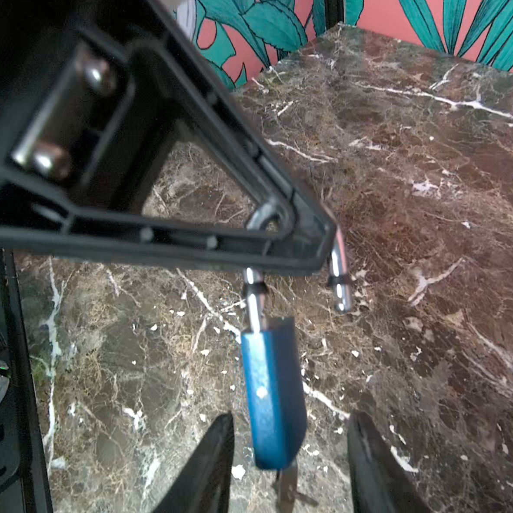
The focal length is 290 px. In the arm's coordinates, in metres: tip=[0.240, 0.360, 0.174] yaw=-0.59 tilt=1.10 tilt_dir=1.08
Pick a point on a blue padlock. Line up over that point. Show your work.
Blue padlock: pixel (271, 388)
Where the gripper would land: (285, 429)
Gap right in the picture ~ 0.001 m
Gap up in the picture ~ 0.006 m
Picture right, in the arm's axes = (cos(yaw), sin(yaw)) = (cos(-0.59), sin(-0.59)) = (0.831, -0.556)
Picture up, in the arm's axes = (-sin(yaw), cos(yaw)) = (0.556, 0.831)
Move = gap right * picture right + gap up * picture up = 0.001 * (0.831, -0.556) + 0.006 * (0.556, 0.831) = (0.004, 0.004) m
New position = tip + move = (0.240, 0.360) + (0.004, 0.004) = (0.244, 0.364) m
Distance to move = sqrt(0.004**2 + 0.004**2) = 0.006 m
Lined up before the move (within 0.02 m)? 0.006 < 0.02, so yes
